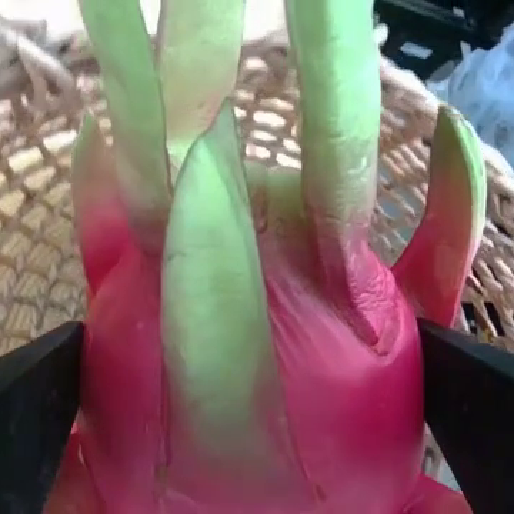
**Measure the sideways offset of the pink dragon fruit at pixel x=239, y=356 from the jaws. Answer in cm.**
0.4 cm left

